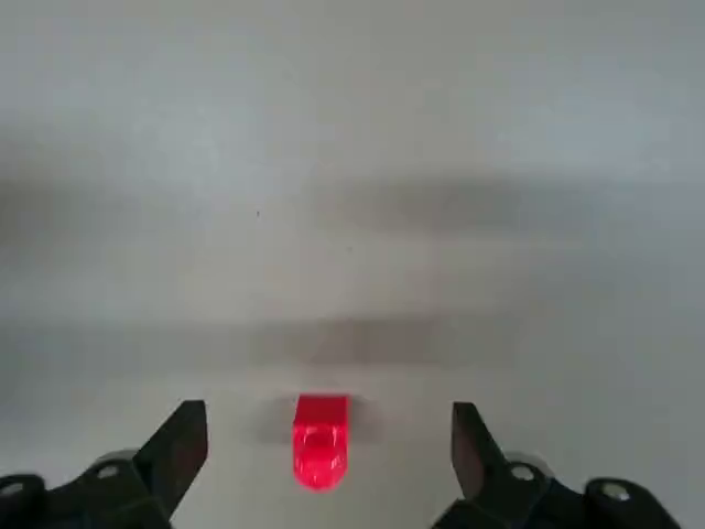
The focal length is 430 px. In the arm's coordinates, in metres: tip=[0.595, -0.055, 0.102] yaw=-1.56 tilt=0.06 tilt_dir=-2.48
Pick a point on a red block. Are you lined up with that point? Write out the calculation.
Red block: at (320, 434)
Going straight down, the gripper lands at: (336, 322)
Error right in the image ≈ -0.011 m
Error up in the image ≈ -0.056 m
Image right, in the arm's axes = (cos(yaw), sin(yaw)) = (cos(-1.56), sin(-1.56)) = (0.011, -1.000)
Image up, in the arm's axes = (-sin(yaw), cos(yaw)) = (1.000, 0.011)
Move = error right × image right + error up × image up = -0.011 × (0.011, -1.000) + (-0.056) × (1.000, 0.011) = (-0.056, 0.010) m
Target = tip + move = (0.595, -0.055) + (-0.056, 0.010) = (0.539, -0.045) m
Length of the move = √((-0.056)² + 0.010²) = 0.057 m
Lined up (within 0.02 m)? 0.057 ≥ 0.02, so no
